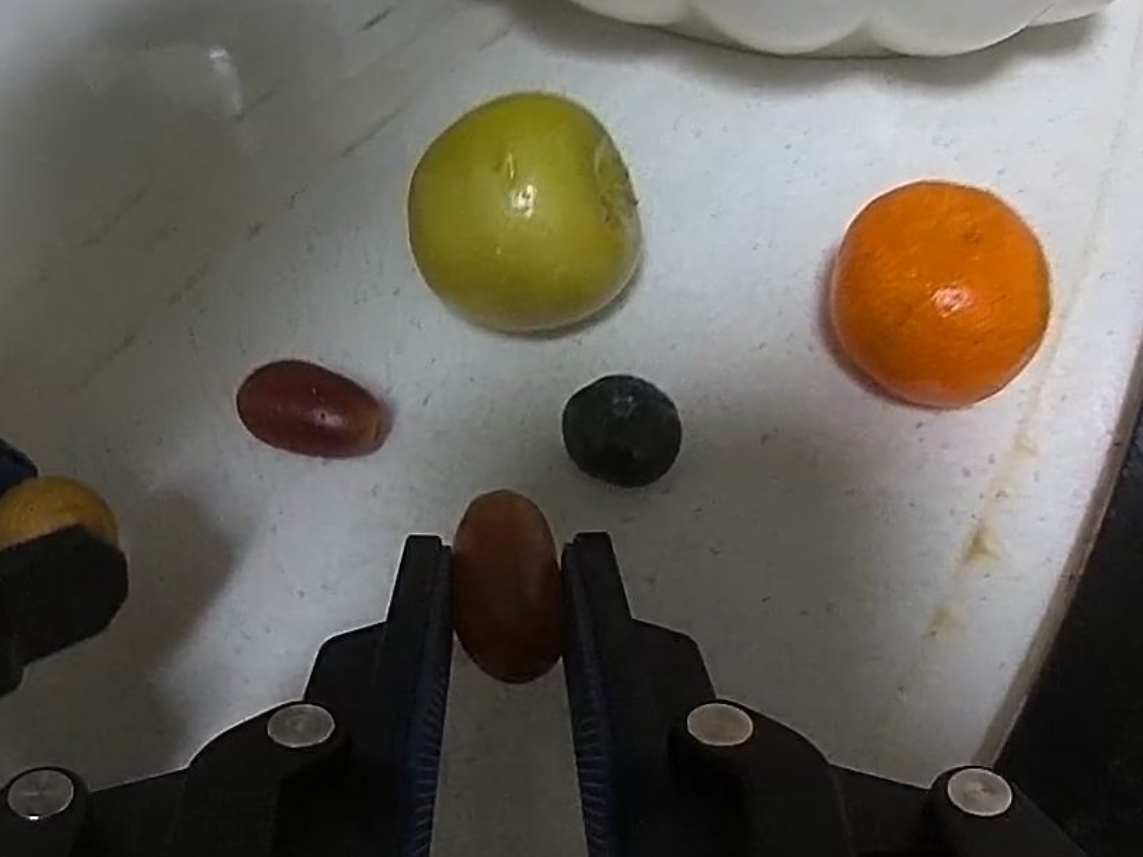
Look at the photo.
Lit by the same flash from equal distance, which of the green apple at (x=519, y=201) or the dark berry at (x=620, y=422) would block less of the light? The dark berry
If someone subtracted the length of the green apple at (x=519, y=201) from the length of the dark berry at (x=620, y=422) and got a negative number, did they make an error? No
If y increases upward from the bottom of the image, is the y of the reddish-brown oval fruit at (x=504, y=542) minus the y of the green apple at (x=519, y=201) positive or negative? Negative
